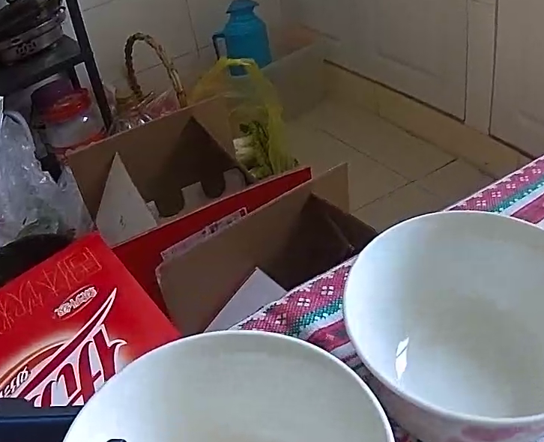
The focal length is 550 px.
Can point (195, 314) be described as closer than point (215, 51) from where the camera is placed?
Yes

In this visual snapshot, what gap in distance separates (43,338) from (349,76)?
4.374 feet

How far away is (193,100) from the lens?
4.015 ft

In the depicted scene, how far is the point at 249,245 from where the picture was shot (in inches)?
27.86

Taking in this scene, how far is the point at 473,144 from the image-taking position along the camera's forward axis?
1.317m

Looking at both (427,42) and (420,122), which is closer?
(427,42)

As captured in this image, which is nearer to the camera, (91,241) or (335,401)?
(335,401)

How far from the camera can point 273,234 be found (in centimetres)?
72.3

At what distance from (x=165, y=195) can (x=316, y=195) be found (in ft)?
1.322

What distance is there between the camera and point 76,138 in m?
1.296

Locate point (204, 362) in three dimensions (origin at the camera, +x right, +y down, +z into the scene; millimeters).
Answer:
(-25, 50, 195)

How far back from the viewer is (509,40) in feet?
3.550

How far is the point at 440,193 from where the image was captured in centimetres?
128.7

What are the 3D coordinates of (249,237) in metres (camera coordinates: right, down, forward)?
(-0.028, 0.020, 0.701)

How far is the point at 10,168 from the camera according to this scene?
3.238 feet

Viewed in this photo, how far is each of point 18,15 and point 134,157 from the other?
59.2cm

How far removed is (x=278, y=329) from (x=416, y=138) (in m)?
1.310

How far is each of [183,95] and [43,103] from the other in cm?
38.0

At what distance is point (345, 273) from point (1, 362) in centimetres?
36.3

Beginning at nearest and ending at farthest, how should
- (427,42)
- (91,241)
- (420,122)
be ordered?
(91,241) < (427,42) < (420,122)

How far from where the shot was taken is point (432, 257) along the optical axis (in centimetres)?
23.5

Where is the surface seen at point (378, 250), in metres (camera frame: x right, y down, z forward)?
(0.043, 0.012, 0.226)

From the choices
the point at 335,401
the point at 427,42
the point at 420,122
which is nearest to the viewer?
the point at 335,401
